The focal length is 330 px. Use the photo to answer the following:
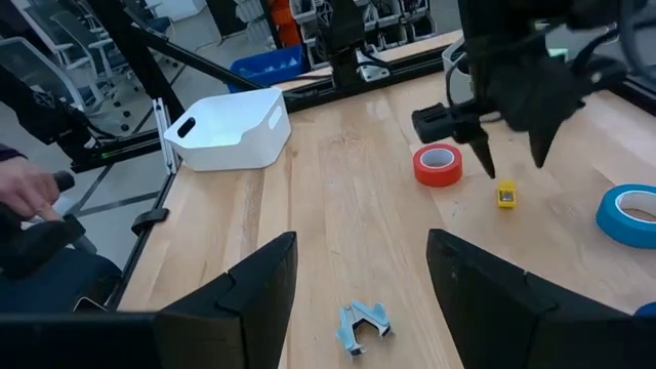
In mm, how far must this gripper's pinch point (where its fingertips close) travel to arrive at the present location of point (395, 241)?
287

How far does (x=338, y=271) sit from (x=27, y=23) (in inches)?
189.58

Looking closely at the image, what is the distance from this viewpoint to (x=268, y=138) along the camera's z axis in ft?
1.795

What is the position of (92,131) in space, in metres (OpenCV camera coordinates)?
(-0.534, -0.125, 0.744)

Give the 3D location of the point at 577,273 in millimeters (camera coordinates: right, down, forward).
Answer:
(230, 79, 304)

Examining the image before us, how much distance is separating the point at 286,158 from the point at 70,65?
4052mm

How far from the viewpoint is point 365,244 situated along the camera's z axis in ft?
1.289

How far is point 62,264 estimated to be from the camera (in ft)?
3.183

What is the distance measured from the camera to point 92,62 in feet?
11.342

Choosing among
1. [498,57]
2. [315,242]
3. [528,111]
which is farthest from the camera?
[315,242]

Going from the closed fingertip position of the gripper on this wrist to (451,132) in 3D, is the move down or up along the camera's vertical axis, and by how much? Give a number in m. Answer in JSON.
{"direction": "up", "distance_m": 0.072}

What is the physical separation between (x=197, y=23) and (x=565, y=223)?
5792 mm

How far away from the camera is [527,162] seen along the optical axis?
42.0 cm

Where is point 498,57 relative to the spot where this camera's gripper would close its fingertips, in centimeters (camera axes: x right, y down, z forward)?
(13.7, -13.1, 17.7)

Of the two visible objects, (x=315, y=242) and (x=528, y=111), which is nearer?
(x=528, y=111)

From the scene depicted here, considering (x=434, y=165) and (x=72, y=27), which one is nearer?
(x=434, y=165)

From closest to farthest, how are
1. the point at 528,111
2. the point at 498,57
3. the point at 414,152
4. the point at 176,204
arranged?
the point at 528,111
the point at 498,57
the point at 414,152
the point at 176,204

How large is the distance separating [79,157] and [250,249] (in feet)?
1.811

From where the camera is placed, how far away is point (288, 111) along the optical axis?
0.694 metres

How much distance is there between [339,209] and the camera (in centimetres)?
44.6

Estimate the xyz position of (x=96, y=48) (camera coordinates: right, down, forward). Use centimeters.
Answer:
(-245.5, -146.5, 347.9)

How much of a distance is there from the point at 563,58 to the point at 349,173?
29.4 cm

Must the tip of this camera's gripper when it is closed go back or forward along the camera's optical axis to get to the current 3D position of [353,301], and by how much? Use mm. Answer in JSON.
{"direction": "forward", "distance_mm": 217}

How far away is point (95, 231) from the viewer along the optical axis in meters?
2.166

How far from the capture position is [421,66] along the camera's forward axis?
664mm

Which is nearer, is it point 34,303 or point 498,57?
point 498,57

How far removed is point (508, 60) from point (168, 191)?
55.3cm
